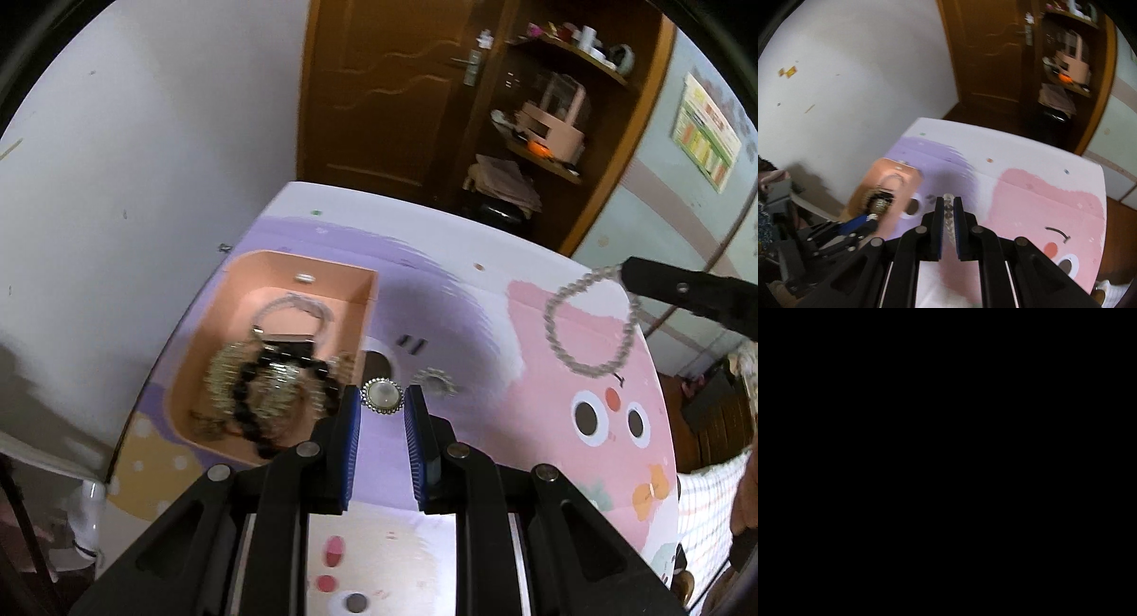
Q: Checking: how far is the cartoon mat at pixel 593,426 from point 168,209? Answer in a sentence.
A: The segment joining the cartoon mat at pixel 593,426 and point 168,209 has a length of 41.9 inches.
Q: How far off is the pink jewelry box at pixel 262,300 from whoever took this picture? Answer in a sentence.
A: Looking through the camera, the pink jewelry box at pixel 262,300 is about 10.7 inches away.
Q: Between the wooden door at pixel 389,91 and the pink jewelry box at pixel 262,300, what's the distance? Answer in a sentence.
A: Measured in 3D, the distance from the wooden door at pixel 389,91 to the pink jewelry box at pixel 262,300 is 53.9 inches.
